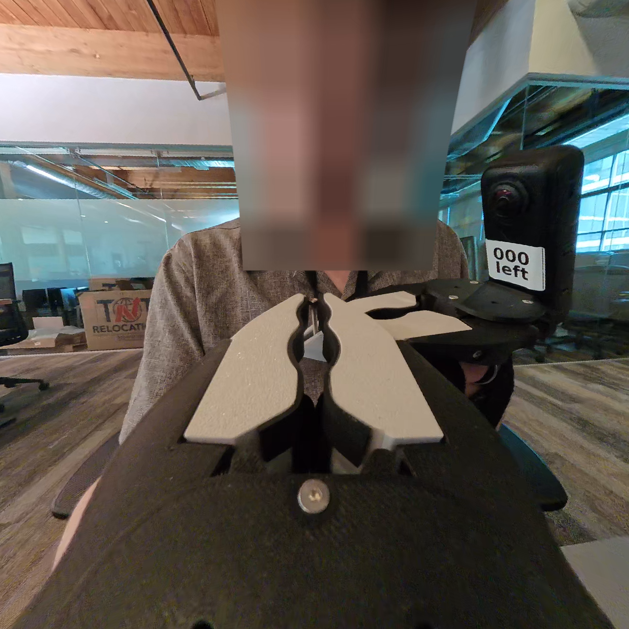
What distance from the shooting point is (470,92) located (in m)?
2.667

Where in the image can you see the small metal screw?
(313,300)

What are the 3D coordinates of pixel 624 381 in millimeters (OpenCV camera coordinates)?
(2569, 554, 2184)

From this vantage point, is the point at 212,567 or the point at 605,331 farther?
the point at 605,331

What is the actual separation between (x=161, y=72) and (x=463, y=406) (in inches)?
156.70

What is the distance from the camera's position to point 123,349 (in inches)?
134.79

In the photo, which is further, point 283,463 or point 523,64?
point 523,64

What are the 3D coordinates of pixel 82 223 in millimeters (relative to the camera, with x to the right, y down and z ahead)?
(-3124, -1221, 3557)

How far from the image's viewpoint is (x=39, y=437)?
164.0 centimetres

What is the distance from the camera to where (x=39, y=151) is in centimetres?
312.8

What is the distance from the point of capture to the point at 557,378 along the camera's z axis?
2.261m

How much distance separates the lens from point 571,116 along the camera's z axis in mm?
3257

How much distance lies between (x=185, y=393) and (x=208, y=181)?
4.454m

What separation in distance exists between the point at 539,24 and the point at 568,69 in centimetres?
41.5

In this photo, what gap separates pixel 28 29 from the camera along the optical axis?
2.546 m

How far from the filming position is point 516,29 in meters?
2.143

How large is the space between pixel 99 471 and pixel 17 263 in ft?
16.175

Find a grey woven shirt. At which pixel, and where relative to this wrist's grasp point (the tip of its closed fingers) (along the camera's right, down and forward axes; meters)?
[204, 289], offset (-0.127, -0.021, 0.161)

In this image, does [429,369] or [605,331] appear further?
[605,331]
